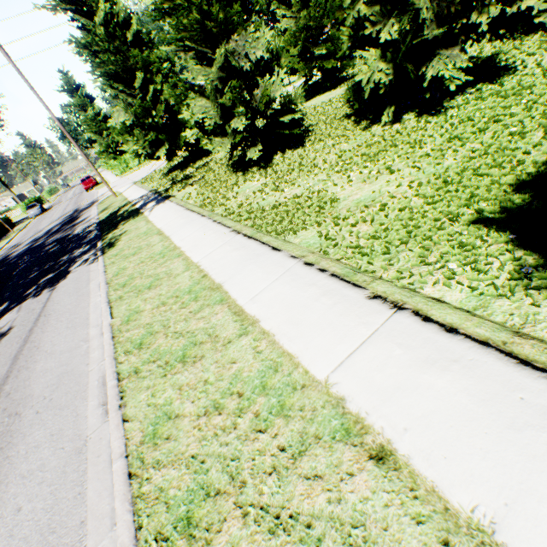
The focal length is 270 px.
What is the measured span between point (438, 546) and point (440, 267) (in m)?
2.50

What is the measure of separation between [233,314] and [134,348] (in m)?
1.72

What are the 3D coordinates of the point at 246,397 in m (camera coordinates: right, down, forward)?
(-0.27, 1.27, 2.78)

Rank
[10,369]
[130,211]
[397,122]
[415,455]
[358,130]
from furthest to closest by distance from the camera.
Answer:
[130,211] > [358,130] > [397,122] > [10,369] > [415,455]

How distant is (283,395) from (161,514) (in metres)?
1.36

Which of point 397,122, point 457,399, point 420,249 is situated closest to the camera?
point 457,399

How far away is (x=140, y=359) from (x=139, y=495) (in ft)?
6.03

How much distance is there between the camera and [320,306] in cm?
337

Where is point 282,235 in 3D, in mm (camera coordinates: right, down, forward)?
(175, -740, 5320)

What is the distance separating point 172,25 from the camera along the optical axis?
23.8 ft

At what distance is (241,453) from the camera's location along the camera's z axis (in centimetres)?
238

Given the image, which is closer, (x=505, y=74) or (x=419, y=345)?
(x=419, y=345)

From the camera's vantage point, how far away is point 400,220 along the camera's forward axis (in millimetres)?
4207

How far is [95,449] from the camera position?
125 inches

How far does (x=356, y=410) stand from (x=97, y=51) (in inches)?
748

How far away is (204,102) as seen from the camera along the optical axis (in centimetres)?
852

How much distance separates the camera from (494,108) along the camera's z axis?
19.1ft

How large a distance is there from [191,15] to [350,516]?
998 cm

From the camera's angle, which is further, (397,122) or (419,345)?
(397,122)

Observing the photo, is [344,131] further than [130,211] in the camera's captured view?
No

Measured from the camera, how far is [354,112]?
10.9 metres

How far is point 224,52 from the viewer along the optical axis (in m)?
8.18

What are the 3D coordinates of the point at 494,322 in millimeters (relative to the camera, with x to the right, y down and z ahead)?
(1985, 441, 2457)
